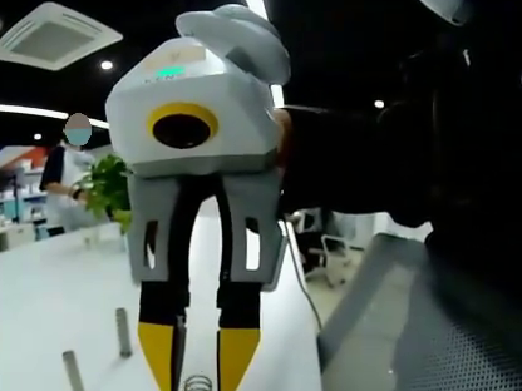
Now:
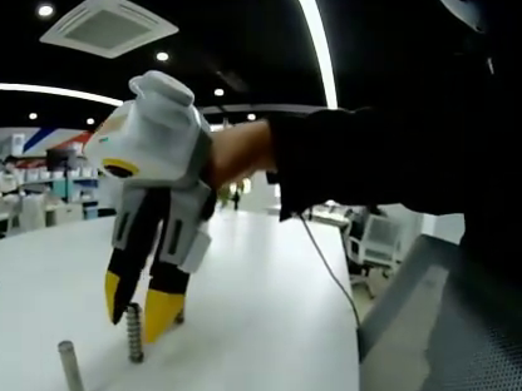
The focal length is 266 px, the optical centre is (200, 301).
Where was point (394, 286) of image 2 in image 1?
[356, 286]
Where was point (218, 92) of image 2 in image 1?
hidden
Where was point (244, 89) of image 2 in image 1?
hidden
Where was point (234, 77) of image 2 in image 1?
hidden
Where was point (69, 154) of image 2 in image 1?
[17, 172]
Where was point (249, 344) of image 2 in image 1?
[201, 371]
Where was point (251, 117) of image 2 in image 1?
hidden
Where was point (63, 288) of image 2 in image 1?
[10, 326]
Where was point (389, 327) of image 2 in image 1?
[351, 332]
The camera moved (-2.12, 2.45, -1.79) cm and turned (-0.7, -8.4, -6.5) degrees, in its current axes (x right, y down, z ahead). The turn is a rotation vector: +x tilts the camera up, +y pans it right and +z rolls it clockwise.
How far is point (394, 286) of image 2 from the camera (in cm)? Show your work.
In image 1: (356, 286)
Lens distortion: too large to triangulate
Depth by eye ≈ 28.9 cm
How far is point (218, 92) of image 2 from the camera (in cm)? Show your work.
In image 1: hidden, so can't triangulate
Depth by eye ≈ 352.5 cm
